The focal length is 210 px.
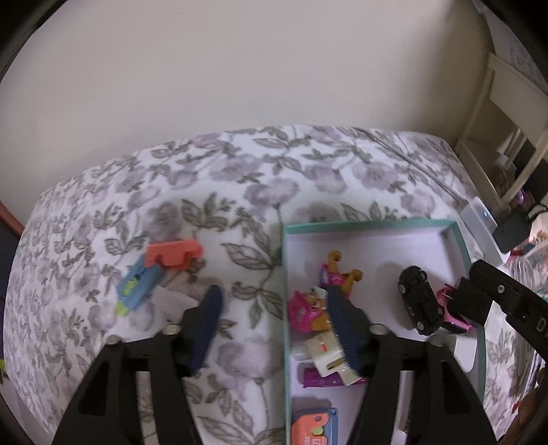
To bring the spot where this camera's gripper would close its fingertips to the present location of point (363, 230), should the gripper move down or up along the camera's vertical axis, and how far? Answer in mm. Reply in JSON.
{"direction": "up", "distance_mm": 40}

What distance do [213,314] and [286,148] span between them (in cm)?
28.3

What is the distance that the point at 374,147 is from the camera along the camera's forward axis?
30.5 centimetres

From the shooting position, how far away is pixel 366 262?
0.690ft

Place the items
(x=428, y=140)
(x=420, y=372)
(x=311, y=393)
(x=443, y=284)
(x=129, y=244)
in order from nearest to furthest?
(x=420, y=372) → (x=311, y=393) → (x=443, y=284) → (x=129, y=244) → (x=428, y=140)

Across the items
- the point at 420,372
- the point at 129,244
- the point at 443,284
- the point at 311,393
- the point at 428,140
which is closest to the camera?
the point at 420,372

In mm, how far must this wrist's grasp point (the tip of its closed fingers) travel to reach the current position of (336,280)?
75

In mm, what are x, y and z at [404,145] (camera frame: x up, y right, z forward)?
(167, 245, 310)

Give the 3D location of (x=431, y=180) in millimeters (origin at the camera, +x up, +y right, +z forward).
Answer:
(89, 259, 265)

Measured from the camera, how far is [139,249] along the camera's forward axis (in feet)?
0.796

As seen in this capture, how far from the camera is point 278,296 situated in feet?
0.671

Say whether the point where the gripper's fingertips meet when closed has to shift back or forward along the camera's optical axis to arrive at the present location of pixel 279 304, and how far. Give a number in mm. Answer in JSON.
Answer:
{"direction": "forward", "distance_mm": 70}

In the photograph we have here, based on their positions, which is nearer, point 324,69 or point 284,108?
point 324,69

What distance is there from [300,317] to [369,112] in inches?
14.95

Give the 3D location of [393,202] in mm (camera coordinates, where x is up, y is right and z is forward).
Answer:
(45, 163, 249)

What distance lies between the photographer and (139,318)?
0.197 meters

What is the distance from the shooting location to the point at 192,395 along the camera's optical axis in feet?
0.511

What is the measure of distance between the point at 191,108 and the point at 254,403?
1.466ft

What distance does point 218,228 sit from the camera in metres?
0.248

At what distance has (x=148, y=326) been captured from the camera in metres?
0.193

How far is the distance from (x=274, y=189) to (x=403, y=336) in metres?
0.233

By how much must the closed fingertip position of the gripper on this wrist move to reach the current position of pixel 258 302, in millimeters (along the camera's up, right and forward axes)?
(-32, -15, 73)

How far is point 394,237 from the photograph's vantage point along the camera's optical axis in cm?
22.0

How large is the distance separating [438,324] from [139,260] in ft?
1.103

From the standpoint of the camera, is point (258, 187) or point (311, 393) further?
point (258, 187)

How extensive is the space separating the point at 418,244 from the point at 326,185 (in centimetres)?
14.4

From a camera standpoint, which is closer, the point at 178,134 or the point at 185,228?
the point at 185,228
